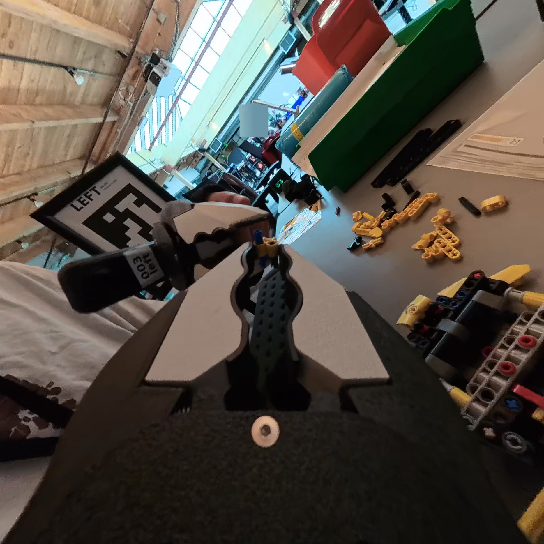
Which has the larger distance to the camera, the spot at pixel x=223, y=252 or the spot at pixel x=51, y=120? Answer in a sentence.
The spot at pixel x=51, y=120 sits farther back.

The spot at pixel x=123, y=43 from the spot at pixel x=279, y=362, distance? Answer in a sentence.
It's about 5294 mm.

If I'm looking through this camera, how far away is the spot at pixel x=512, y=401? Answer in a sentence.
I'd say 106 mm.

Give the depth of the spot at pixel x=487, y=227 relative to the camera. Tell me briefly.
Maybe 193 mm.

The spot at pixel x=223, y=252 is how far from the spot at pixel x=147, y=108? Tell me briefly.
~5780 mm

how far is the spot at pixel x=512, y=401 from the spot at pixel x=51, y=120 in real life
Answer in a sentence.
It comes to 5053 mm.

